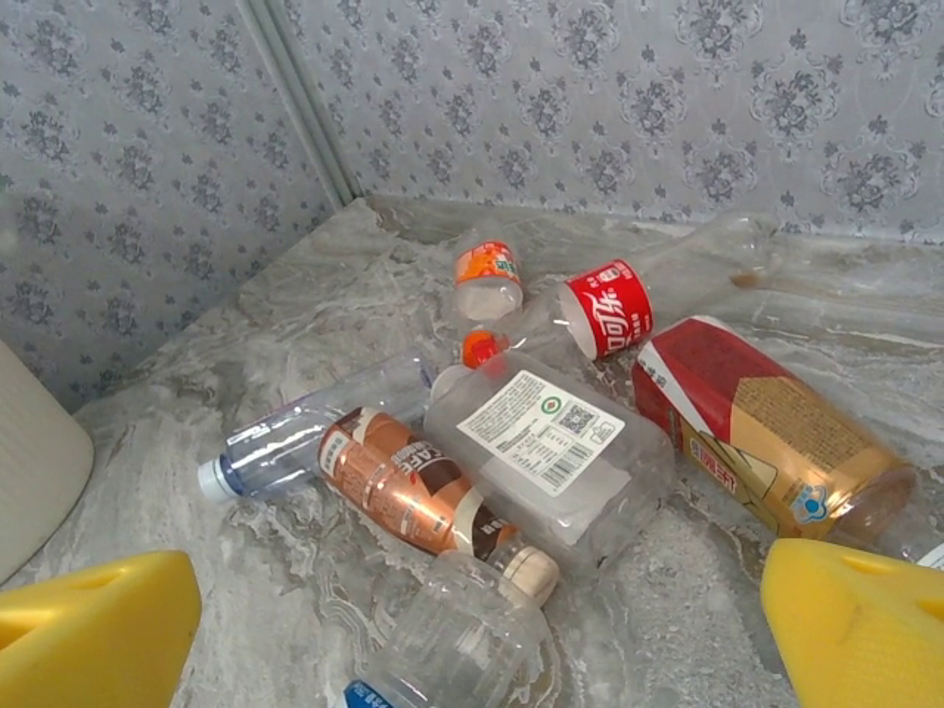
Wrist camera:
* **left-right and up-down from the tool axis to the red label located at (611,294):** 3.8 in to the right / 2.4 in down
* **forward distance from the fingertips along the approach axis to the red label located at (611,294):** 12.2 in
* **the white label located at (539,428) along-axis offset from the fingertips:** 8.5 in
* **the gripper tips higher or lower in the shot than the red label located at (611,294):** lower
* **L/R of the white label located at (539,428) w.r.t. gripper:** right
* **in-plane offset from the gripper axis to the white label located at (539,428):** 1.5 in to the right / 4.4 in down
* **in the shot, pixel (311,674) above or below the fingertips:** below
